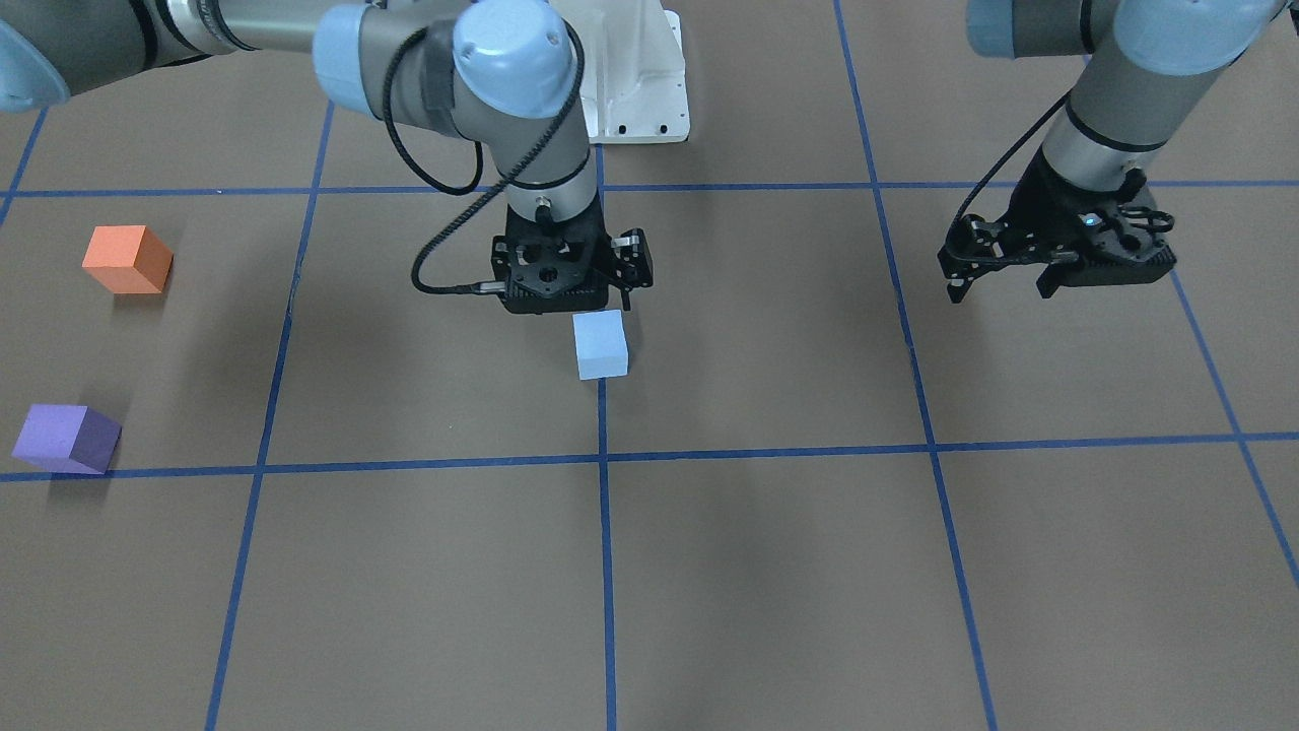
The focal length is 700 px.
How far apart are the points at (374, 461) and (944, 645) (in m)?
0.670
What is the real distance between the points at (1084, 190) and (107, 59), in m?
0.841
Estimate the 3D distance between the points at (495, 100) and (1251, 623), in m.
0.961
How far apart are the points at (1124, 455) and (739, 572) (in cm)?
50.8
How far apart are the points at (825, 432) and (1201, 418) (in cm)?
48.7
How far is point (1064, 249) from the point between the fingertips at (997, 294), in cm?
9.3
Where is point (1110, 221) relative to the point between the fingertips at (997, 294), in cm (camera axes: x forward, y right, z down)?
-17.1, 0.1, -3.6
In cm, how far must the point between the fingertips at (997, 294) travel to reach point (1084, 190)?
17.4
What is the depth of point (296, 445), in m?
0.821
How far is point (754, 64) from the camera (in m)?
1.115
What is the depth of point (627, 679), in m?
0.736
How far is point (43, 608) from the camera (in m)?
0.733
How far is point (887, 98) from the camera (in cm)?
110.0
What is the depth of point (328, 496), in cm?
79.9
